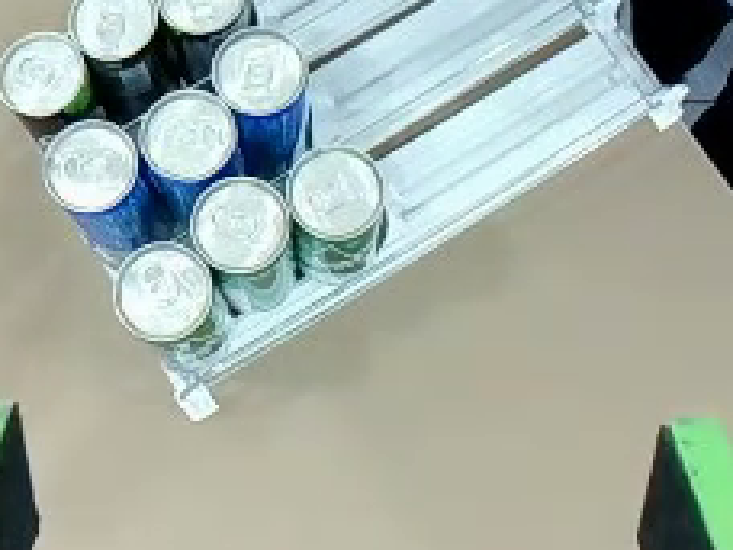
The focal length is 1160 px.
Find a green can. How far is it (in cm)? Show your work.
Location: (332, 188)
Opposite edges: (290, 212), (384, 212)
Apparent span = 384 - 290 = 94 px
Real span ~ 4.8 cm
Depth = focal length * real span / apparent span = 1160 * 4.8 / 94 = 59.2 cm
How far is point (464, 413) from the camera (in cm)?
69.7
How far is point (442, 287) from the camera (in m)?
0.72
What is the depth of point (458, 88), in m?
0.76
